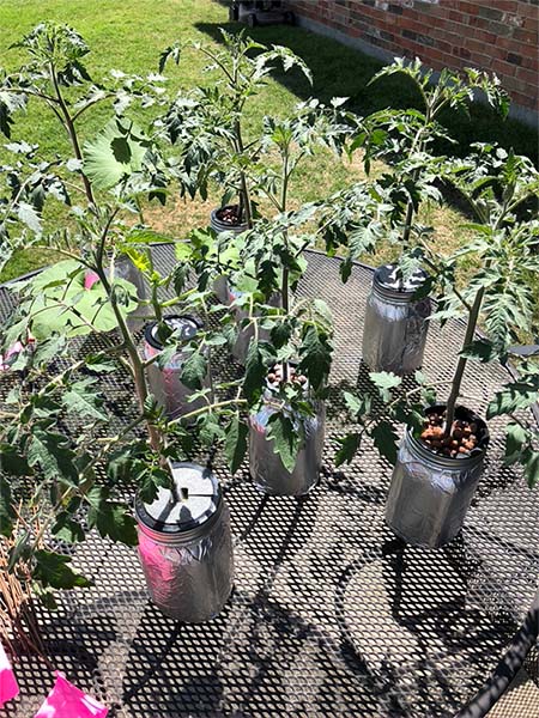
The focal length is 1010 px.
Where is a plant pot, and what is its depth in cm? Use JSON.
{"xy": [187, 546], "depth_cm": 110.8}
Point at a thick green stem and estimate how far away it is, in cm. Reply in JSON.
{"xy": [462, 361], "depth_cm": 119.3}
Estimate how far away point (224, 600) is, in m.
1.199
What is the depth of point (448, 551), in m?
1.276
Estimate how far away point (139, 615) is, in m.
1.193
